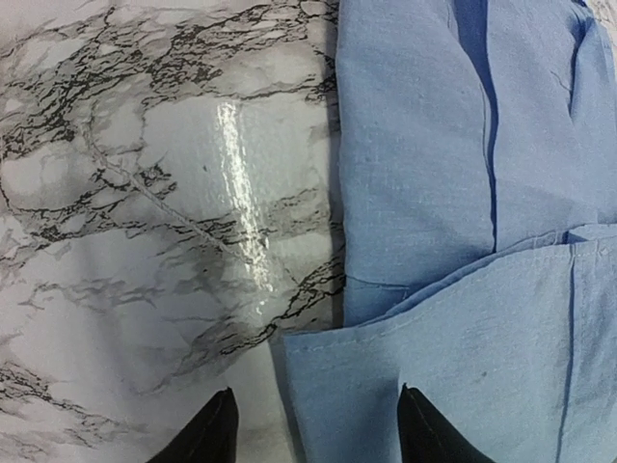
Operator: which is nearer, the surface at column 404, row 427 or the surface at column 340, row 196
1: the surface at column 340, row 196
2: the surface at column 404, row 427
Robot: 2
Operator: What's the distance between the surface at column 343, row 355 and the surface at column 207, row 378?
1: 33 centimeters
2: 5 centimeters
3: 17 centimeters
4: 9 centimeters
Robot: 2
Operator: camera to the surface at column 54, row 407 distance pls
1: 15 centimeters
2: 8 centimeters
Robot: 2
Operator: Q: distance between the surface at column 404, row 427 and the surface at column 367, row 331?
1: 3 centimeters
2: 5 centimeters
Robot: 1
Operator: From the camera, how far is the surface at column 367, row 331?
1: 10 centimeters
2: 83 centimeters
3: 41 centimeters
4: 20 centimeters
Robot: 1
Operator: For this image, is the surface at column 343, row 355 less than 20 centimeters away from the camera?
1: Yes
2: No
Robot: 1
